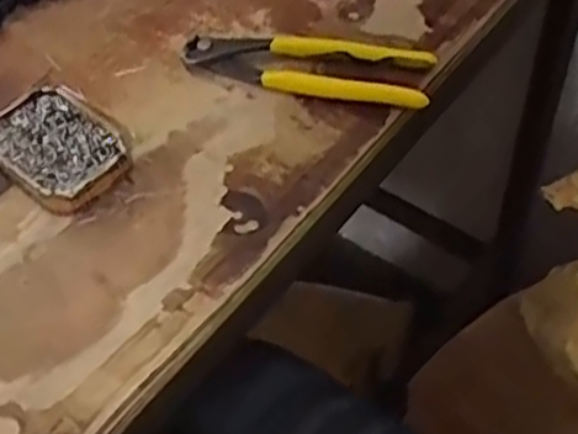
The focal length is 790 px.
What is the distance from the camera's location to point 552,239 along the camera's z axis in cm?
75.7

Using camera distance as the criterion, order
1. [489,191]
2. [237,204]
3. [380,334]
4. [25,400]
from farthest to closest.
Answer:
[380,334]
[489,191]
[237,204]
[25,400]

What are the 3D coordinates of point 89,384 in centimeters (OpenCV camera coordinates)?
(-10.2, 8.5, 40.6)

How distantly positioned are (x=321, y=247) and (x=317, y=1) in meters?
0.650

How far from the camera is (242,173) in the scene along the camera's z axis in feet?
1.568

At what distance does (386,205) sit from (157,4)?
58.3cm

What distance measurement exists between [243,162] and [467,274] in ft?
2.191

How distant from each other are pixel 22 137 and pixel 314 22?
0.212m

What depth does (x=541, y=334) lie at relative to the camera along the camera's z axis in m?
0.595

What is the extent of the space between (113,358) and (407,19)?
299 millimetres

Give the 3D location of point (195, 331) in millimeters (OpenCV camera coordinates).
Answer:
(-49, 60, 419)

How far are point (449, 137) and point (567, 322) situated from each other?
42.8cm

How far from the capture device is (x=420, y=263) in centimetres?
111.7

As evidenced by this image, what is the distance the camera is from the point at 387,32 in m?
0.540

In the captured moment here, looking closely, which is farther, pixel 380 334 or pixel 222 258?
pixel 380 334

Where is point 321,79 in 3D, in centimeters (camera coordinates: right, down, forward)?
(2.0, -8.7, 50.3)

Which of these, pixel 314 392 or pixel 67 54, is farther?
pixel 67 54

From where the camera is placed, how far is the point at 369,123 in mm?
489

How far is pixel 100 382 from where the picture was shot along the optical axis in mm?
406

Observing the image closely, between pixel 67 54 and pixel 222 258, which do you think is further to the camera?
pixel 67 54

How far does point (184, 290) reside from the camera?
0.431m

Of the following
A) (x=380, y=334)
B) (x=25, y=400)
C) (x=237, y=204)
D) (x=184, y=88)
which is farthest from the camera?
(x=380, y=334)

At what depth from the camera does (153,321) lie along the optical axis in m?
0.418
